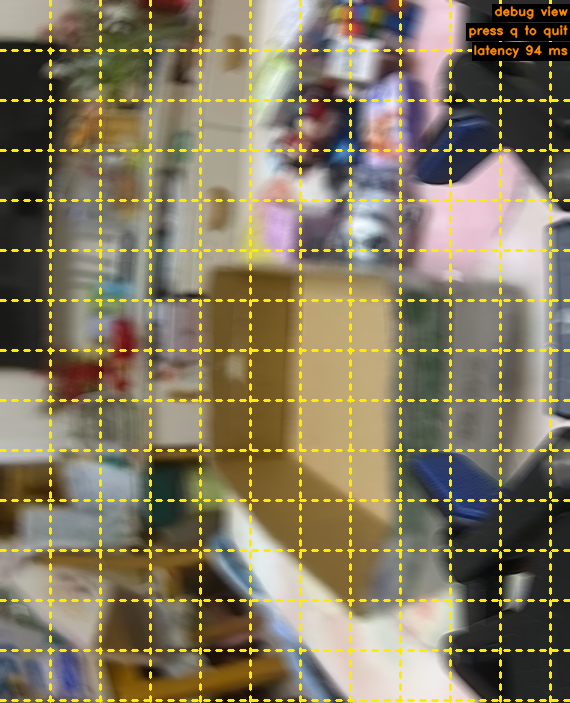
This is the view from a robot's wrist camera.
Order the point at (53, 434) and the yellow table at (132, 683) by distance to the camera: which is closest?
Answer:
The yellow table at (132, 683)
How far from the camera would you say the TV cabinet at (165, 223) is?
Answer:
142 centimetres
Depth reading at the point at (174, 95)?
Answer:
130 centimetres
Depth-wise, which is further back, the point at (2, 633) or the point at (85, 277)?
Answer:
The point at (2, 633)
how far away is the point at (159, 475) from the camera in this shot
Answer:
165 centimetres
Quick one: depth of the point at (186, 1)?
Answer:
132 centimetres
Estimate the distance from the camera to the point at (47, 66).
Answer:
126 centimetres
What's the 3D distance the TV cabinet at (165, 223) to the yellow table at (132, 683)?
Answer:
151 centimetres
